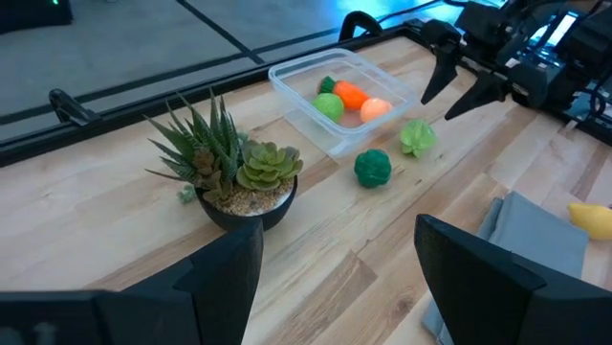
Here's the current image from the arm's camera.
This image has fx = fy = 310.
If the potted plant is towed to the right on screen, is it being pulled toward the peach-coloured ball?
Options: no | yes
yes
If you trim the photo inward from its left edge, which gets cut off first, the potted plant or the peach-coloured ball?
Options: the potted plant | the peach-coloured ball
the potted plant
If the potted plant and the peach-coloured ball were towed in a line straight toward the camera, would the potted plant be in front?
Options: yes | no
yes
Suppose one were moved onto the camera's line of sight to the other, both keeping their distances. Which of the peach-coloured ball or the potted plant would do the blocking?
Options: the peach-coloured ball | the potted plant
the potted plant
